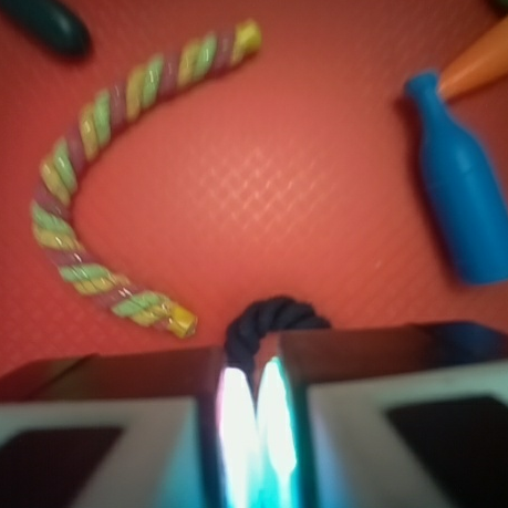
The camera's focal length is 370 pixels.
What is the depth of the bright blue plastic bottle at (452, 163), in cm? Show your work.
Real size ≈ 10.5 cm
Opposite edges: (418, 75), (498, 281)
Size in the image = √((498 − 418)² + (281 − 75)²) = 221 px
Depth = focal length × real size / size in the image = 370 × 10.5 / 221 = 17.6 cm
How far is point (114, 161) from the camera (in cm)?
17.7
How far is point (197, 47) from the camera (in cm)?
17.2
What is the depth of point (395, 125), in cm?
18.5
